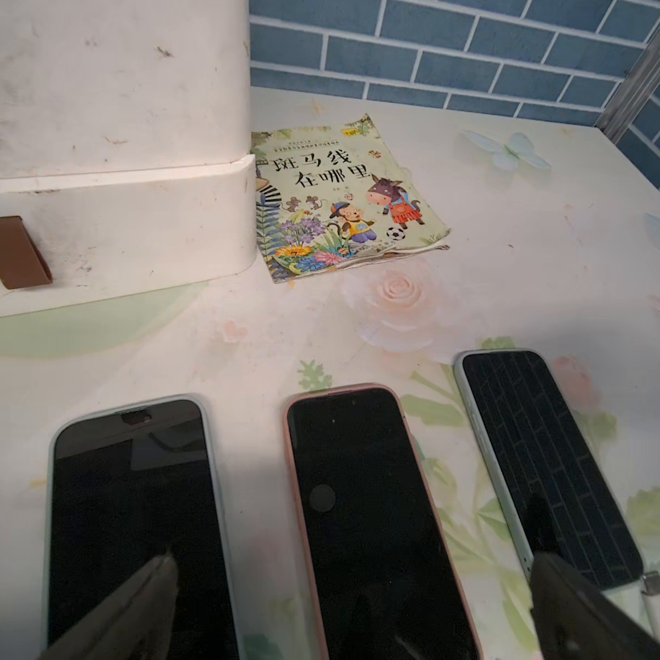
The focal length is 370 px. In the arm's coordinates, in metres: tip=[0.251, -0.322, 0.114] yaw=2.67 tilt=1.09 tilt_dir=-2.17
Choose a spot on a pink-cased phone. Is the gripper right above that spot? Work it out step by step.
Pink-cased phone: at (366, 386)
Going straight down, the gripper lands at: (302, 593)
Gap right in the image ≈ 0.032 m
Gap up in the image ≈ 0.105 m
Image right, in the arm's axes = (cos(yaw), sin(yaw)) = (cos(2.67), sin(2.67)) = (-0.891, 0.454)
Image up, in the arm's axes = (-sin(yaw), cos(yaw)) = (-0.454, -0.891)
Move = gap right · image right + gap up · image up = 0.032 · (-0.891, 0.454) + 0.105 · (-0.454, -0.891) = (-0.076, -0.079) m
Goal = tip + move = (0.251, -0.322) + (-0.076, -0.079) = (0.175, -0.401) m
Length of the move = √((-0.076)² + (-0.079)²) = 0.110 m
Lined up (within 0.02 m)? 0.110 ≥ 0.02, so no
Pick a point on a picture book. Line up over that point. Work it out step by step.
Picture book: at (340, 209)
Going straight down, the gripper lands at: (302, 593)
Gap right in the image ≈ 0.014 m
Gap up in the image ≈ 0.276 m
Image right, in the arm's axes = (cos(yaw), sin(yaw)) = (cos(2.67), sin(2.67)) = (-0.891, 0.454)
Image up, in the arm's axes = (-sin(yaw), cos(yaw)) = (-0.454, -0.891)
Move = gap right · image right + gap up · image up = 0.014 · (-0.891, 0.454) + 0.276 · (-0.454, -0.891) = (-0.138, -0.240) m
Goal = tip + move = (0.251, -0.322) + (-0.138, -0.240) = (0.113, -0.562) m
Length of the move = √((-0.138)² + (-0.240)²) = 0.277 m
Lined up before the move (within 0.02 m)? 0.277 ≥ 0.02, so no
